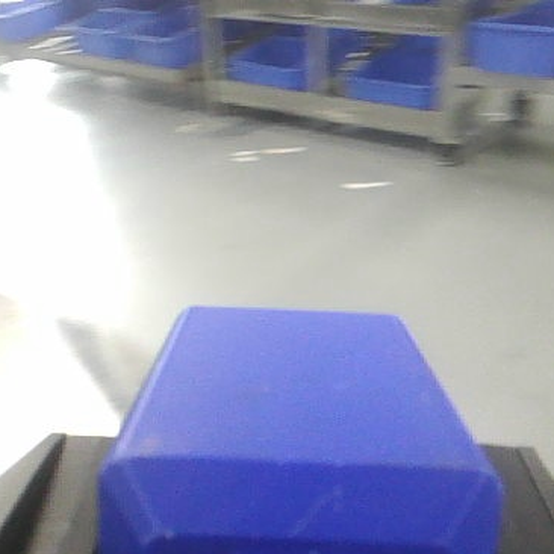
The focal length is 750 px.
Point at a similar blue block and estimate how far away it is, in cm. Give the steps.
Pixel: (300, 492)
Endpoints: (100, 517), (498, 517)
Span in pixels = 498 − 100 = 398 px
True span ≈ 4.3 cm
Depth = focal length × true span / span in pixels = 750 × 4.3 / 398 = 8.1 cm
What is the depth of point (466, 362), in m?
1.821
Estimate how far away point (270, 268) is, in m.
2.277
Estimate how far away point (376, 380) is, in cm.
10.4
